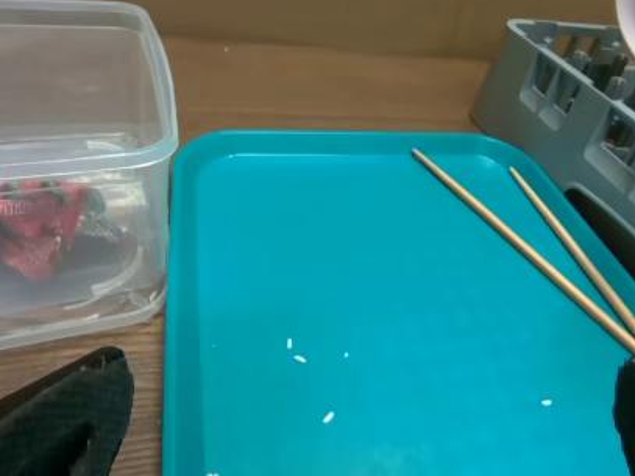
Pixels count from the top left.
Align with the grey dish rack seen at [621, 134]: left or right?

right

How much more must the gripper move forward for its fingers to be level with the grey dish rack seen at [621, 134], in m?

0.291m

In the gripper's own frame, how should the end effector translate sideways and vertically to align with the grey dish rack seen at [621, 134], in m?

right by 0.185m, then down by 0.053m

